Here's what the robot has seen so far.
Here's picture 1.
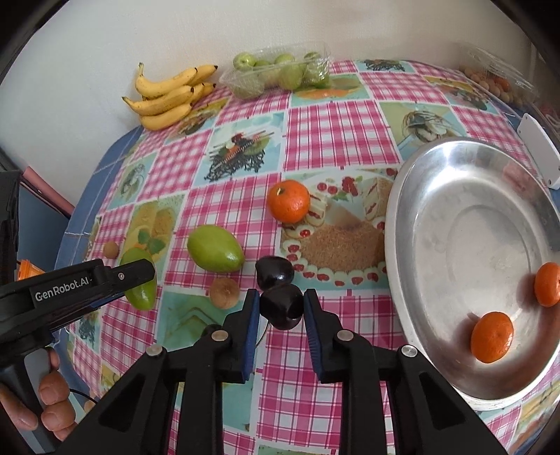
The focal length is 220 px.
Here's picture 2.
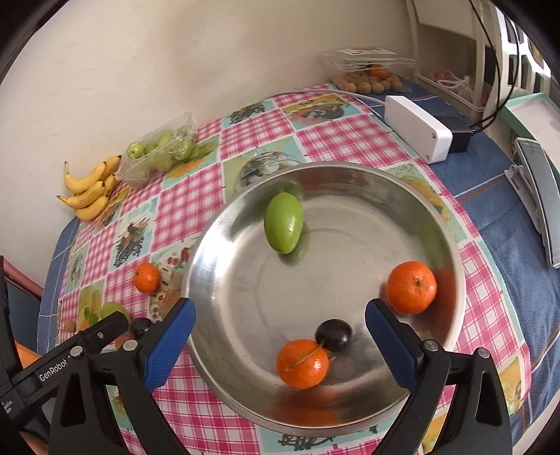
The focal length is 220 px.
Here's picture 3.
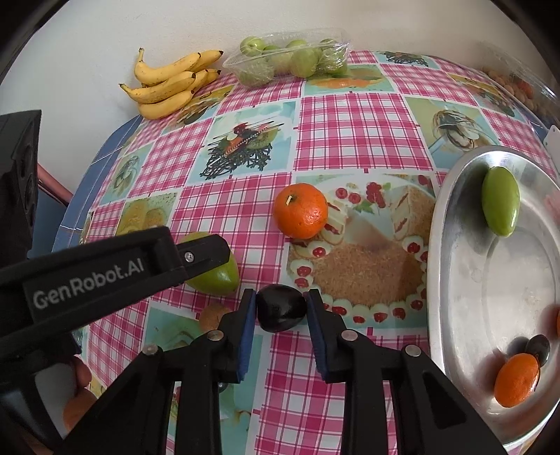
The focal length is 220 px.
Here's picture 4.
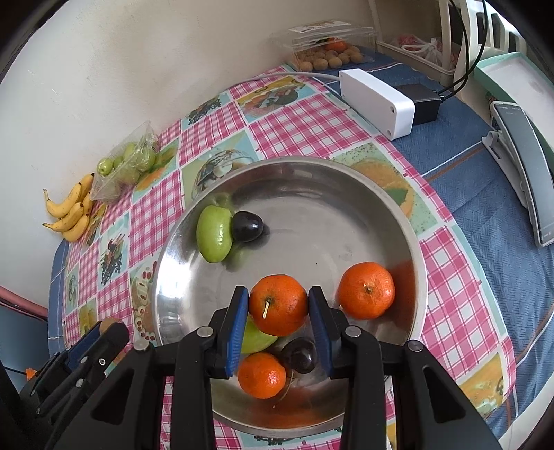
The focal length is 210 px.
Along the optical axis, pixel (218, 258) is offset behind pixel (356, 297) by 63 mm.
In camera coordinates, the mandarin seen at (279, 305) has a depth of 109 mm.
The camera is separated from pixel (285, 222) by 195 mm.
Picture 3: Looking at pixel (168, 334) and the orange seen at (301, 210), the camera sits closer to the orange seen at (301, 210).
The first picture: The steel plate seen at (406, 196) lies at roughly 137 mm from the camera.
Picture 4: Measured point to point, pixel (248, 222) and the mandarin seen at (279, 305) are 96 mm apart.
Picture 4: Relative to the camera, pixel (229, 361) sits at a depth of 68 mm.
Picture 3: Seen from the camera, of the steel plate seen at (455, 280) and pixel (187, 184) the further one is pixel (187, 184).
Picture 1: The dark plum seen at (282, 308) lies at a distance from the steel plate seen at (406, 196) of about 119 mm.
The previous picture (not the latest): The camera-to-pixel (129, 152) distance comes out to 328 mm.
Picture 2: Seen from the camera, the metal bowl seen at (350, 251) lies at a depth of 183 mm.
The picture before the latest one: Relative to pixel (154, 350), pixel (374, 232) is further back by 72 mm.
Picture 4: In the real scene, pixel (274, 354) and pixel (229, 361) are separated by 97 mm, point to point.
